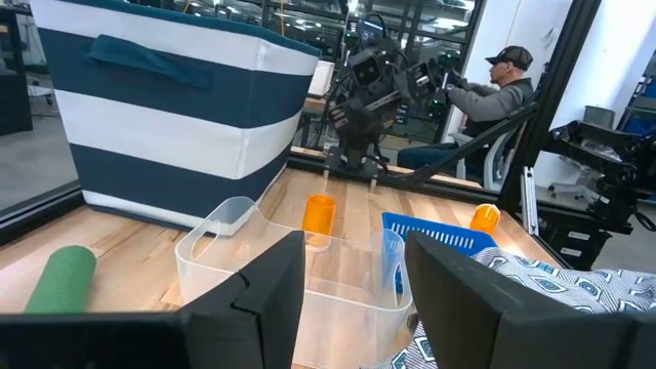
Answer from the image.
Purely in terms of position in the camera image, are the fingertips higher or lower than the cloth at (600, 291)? In the camera image, the fingertips appear higher than the cloth at (600, 291).
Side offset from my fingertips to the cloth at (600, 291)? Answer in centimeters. 17.7 centimeters to the right.
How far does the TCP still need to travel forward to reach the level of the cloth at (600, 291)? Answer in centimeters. Around 9.4 centimeters to go.
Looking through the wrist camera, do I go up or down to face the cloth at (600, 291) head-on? Go down.
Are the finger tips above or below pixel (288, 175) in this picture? The finger tips appear below pixel (288, 175) in the picture.
